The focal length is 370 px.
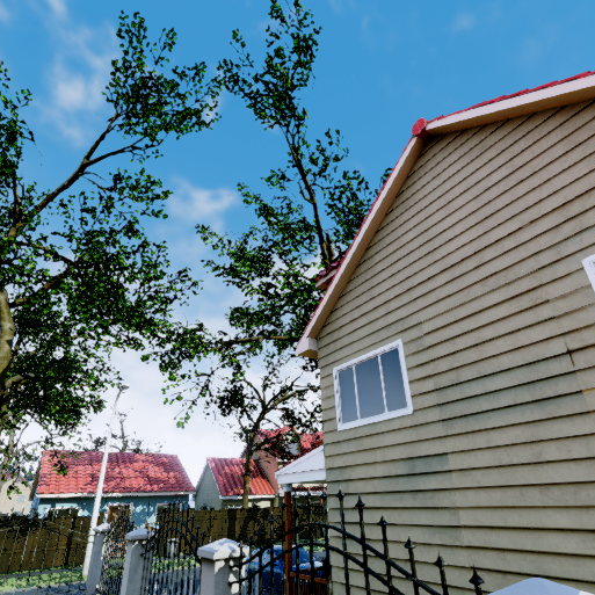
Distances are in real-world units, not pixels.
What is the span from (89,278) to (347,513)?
13.4 meters

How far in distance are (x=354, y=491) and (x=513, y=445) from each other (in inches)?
126

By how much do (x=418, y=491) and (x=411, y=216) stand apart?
16.8ft

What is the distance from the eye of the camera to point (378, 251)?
8.19 m

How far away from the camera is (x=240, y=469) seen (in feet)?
111

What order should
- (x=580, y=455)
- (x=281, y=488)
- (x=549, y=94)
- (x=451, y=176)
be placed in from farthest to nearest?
1. (x=281, y=488)
2. (x=451, y=176)
3. (x=549, y=94)
4. (x=580, y=455)

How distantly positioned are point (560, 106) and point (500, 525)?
19.8 feet

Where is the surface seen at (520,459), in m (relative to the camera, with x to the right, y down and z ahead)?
(2.93, 2.16, 4.74)

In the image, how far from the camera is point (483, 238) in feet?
20.2

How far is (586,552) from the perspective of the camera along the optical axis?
393 centimetres

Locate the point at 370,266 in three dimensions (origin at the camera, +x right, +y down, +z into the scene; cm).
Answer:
(161, -65, 826)

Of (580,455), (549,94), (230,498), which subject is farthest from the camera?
(230,498)

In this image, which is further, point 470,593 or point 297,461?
point 297,461

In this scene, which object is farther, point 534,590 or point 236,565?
point 236,565

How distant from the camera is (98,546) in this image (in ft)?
26.9

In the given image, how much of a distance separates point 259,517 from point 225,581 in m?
26.5

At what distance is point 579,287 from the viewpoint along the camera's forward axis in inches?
189

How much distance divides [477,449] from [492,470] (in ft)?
1.09

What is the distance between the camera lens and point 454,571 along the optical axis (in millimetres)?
4995

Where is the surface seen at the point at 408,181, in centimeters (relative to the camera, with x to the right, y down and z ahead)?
(234, -239, 800)

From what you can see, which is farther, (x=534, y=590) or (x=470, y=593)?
(x=470, y=593)

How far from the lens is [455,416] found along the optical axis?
18.6 ft

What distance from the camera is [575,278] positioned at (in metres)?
4.87
